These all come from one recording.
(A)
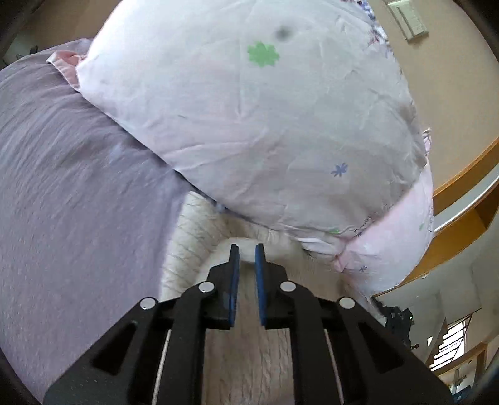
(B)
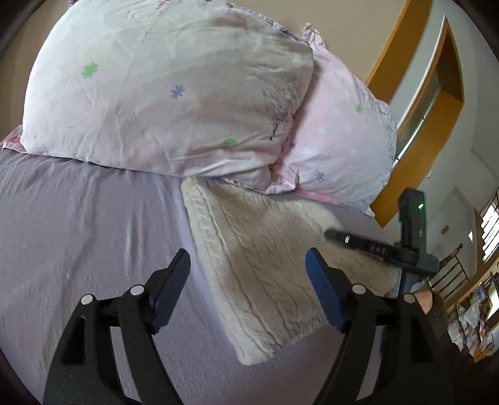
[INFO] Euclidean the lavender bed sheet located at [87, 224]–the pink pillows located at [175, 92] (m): 0.191
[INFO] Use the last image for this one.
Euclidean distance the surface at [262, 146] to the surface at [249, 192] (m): 0.087
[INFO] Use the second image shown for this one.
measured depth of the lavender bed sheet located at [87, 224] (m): 0.152
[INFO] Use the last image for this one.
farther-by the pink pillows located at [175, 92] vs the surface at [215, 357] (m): 0.080
